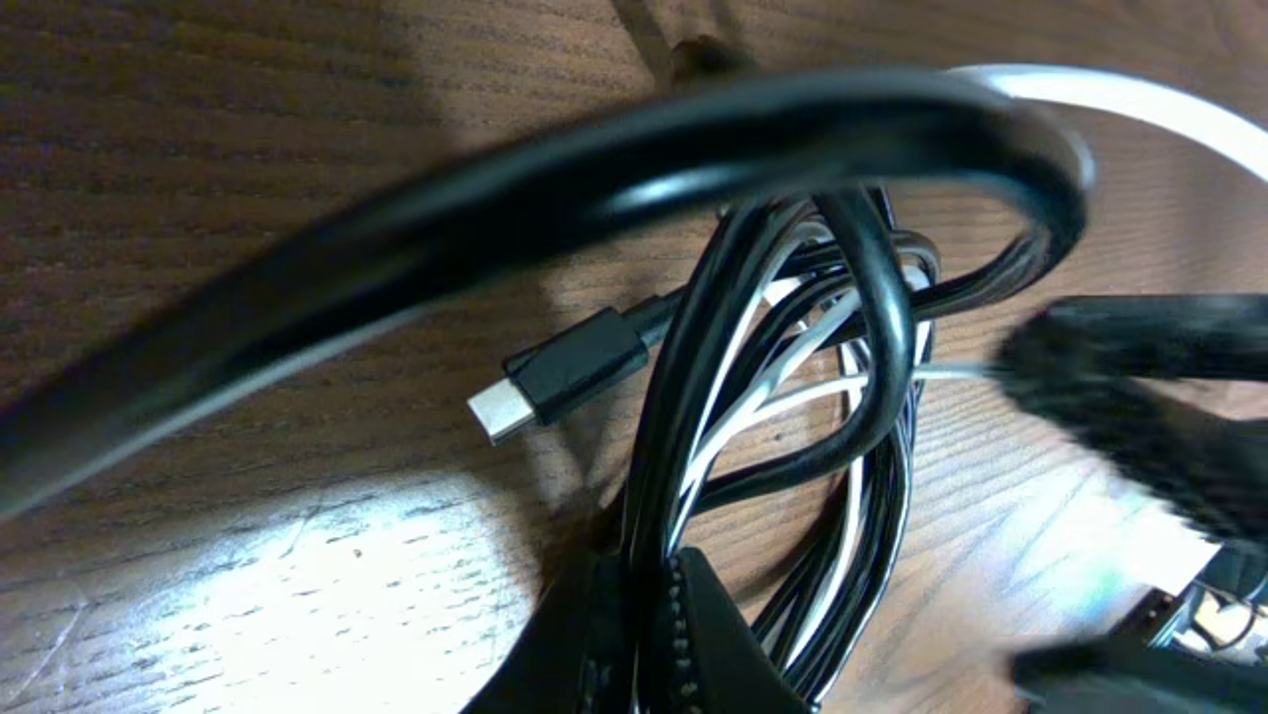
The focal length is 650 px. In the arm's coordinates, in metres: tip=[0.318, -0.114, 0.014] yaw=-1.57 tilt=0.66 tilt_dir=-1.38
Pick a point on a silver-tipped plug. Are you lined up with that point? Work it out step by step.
Silver-tipped plug: pixel (539, 389)
Spot straight below the gripper: (540, 503)
Error right in the picture: about -0.001 m
Error up in the picture: about 0.023 m
Picture right, in the arm's axes = (cos(yaw), sin(yaw)) = (cos(-1.57), sin(-1.57)) = (0.001, -1.000)
Picture up, in the arm's axes = (-sin(yaw), cos(yaw)) = (1.000, 0.001)
Move = error right * picture right + error up * picture up = -0.001 * (0.001, -1.000) + 0.023 * (1.000, 0.001) = (0.023, 0.001) m
Goal = tip + move = (0.318, -0.114) + (0.023, 0.001) = (0.341, -0.113) m
Distance to move = sqrt(0.023^2 + 0.001^2) = 0.023 m
Lined up (within 0.02 m)? 0.023 >= 0.02, so no
